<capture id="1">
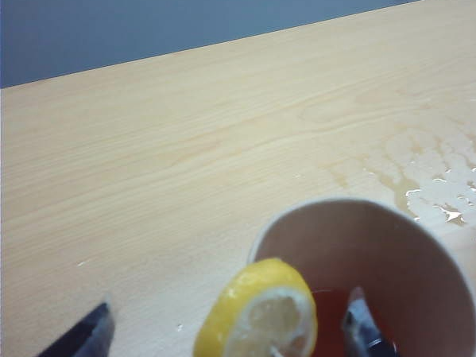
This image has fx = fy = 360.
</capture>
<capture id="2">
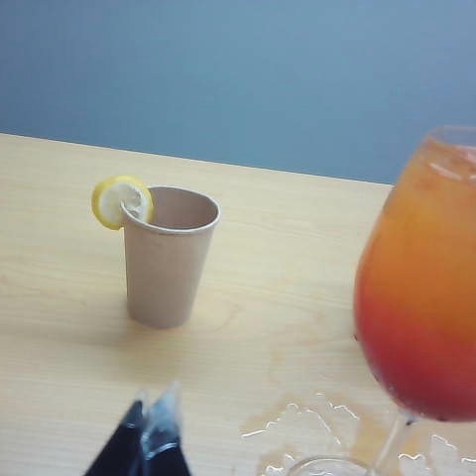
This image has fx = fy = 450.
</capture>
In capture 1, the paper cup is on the right.
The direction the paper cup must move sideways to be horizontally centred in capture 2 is right.
